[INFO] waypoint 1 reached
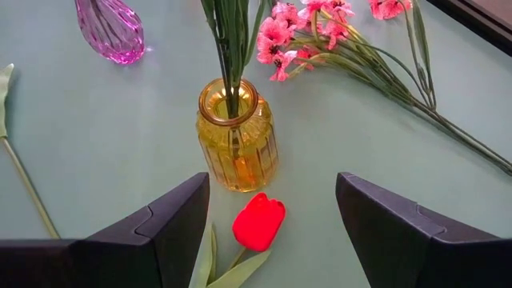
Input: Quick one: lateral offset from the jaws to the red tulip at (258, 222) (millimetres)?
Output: left 8 millimetres
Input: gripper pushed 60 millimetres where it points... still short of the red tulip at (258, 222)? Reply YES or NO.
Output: YES
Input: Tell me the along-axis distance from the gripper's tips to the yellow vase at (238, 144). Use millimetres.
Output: 68 millimetres
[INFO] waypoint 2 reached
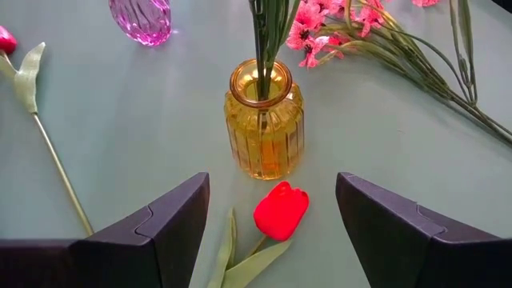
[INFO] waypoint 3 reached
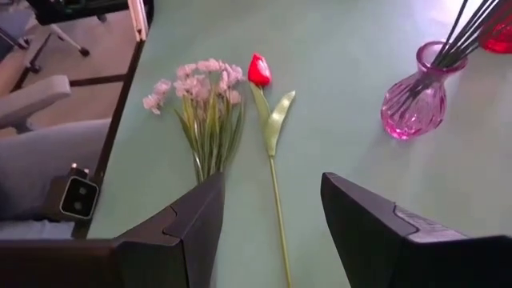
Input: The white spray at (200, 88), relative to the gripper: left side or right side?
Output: left
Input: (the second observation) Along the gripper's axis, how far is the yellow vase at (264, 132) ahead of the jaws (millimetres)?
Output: 67 millimetres
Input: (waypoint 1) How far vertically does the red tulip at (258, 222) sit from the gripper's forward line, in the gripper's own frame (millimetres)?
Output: down 84 millimetres
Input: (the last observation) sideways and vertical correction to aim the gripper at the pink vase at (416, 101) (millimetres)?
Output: right 153 millimetres, up 3 millimetres
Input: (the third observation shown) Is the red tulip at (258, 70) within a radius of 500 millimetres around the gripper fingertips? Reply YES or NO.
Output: YES
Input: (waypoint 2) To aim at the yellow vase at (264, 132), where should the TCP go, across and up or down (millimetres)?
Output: left 4 millimetres, up 1 millimetre
